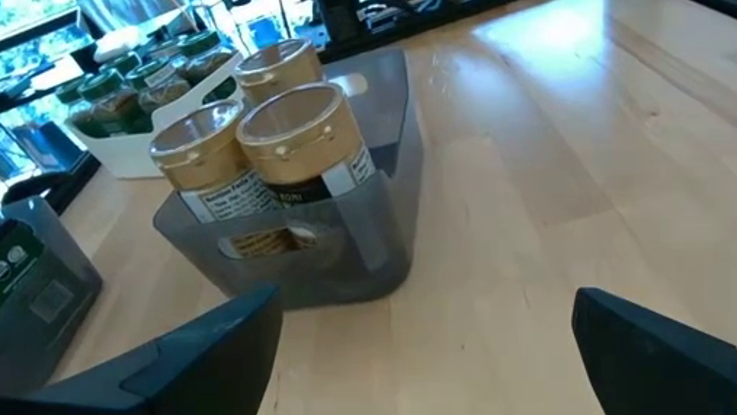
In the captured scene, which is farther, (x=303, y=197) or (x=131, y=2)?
(x=131, y=2)

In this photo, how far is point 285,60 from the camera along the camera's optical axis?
12.13 inches

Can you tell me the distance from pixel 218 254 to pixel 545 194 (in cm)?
20.2

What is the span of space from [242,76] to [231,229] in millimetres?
120

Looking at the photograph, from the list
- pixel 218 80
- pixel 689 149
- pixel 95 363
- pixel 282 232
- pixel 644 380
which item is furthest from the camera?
pixel 218 80

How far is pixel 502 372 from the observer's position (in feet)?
0.695

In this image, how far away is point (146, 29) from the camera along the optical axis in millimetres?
1946

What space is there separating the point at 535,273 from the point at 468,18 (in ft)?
1.482

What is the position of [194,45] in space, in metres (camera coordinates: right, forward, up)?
(-0.183, 0.507, 0.169)

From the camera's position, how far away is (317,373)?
0.247 metres

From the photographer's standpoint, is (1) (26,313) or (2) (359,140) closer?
(2) (359,140)

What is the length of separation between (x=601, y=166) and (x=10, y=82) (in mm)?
2260

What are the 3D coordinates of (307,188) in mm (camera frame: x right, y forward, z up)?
(-29, 231, 9)

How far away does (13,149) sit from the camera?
2859 mm

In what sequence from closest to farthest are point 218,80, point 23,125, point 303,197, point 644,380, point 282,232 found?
point 644,380 → point 303,197 → point 282,232 → point 218,80 → point 23,125

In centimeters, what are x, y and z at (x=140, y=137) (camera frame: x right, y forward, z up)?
(-23.3, 49.1, 7.1)

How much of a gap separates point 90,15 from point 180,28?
0.744 m

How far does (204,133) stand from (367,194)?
0.318 feet

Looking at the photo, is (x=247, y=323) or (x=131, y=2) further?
(x=131, y=2)

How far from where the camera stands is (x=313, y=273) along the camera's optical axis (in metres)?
0.266

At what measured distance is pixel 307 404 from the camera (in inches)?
9.21

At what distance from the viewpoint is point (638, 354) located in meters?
0.082

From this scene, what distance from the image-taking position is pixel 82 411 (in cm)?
4.7
